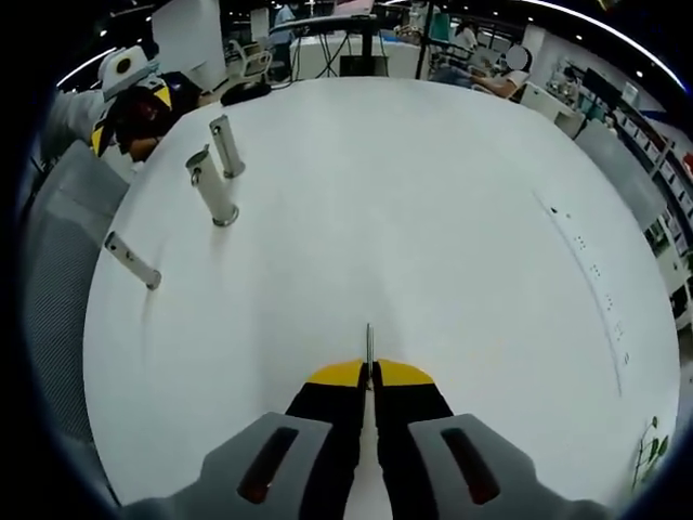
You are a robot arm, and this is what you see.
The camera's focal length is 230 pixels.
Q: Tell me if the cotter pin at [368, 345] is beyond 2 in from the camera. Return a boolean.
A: True
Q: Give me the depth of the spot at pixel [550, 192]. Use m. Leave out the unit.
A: 0.231
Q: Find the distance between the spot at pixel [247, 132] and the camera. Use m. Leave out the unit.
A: 0.253
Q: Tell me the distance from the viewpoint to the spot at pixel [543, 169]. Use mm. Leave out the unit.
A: 263
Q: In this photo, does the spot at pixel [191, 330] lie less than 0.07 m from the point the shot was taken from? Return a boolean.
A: False
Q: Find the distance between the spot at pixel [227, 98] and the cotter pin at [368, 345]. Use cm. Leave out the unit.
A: 50.2
